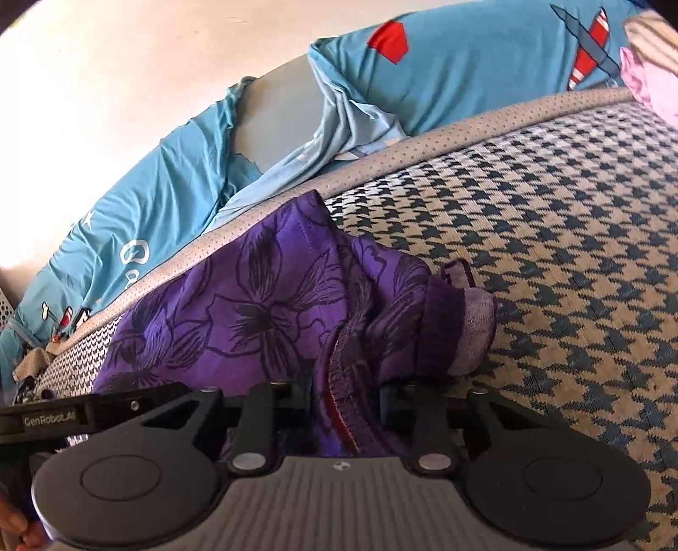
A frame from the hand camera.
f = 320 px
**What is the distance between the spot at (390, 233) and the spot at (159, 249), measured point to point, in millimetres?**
359 mm.

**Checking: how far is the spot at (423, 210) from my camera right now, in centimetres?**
24.7 cm.

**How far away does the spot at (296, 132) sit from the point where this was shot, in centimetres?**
34.1 cm.

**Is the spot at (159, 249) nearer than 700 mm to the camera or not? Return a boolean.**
True

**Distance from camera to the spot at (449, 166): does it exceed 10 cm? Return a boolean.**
True

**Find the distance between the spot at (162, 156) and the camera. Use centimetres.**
36.1 cm.

